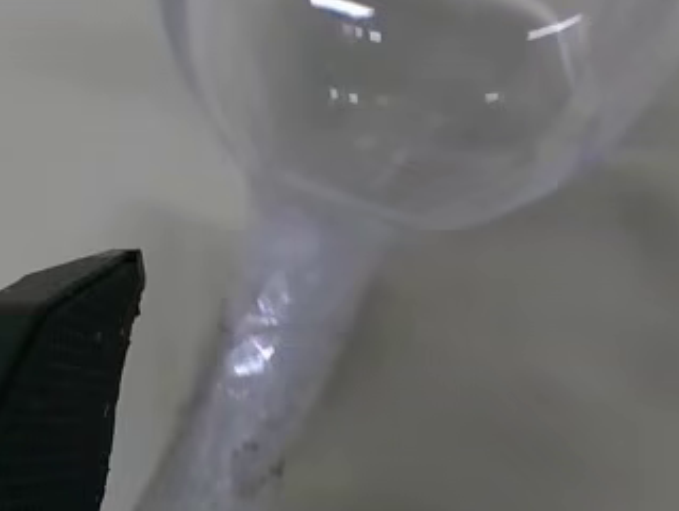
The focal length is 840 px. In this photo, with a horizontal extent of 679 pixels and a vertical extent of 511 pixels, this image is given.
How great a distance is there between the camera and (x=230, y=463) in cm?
10.1

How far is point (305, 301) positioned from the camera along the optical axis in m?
0.103

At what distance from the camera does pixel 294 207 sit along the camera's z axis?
0.348ft

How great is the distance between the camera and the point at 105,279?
0.089 meters

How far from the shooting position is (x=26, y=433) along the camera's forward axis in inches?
2.70

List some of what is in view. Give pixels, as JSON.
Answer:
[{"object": "wine glass", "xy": [420, 3]}]

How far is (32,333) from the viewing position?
72mm

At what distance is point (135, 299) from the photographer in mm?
99

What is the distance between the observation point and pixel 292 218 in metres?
0.106
